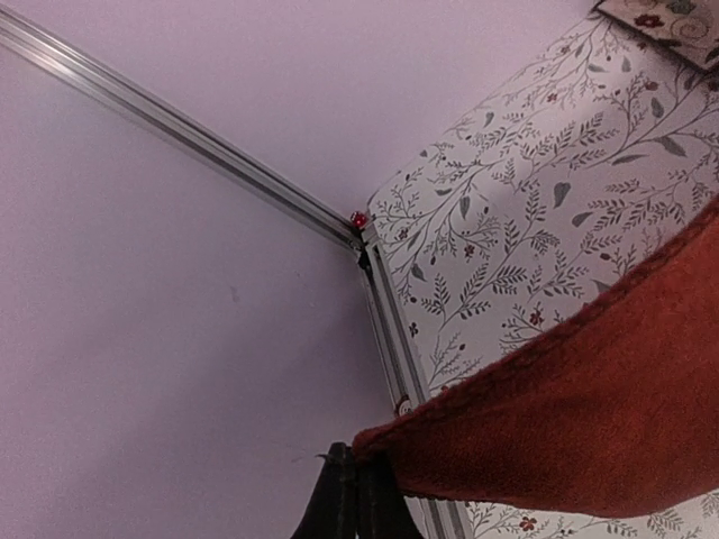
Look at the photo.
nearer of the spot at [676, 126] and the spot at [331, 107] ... The spot at [676, 126].
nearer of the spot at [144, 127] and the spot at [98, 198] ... The spot at [98, 198].
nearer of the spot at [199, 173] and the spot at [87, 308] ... The spot at [87, 308].
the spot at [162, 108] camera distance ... 396 millimeters.
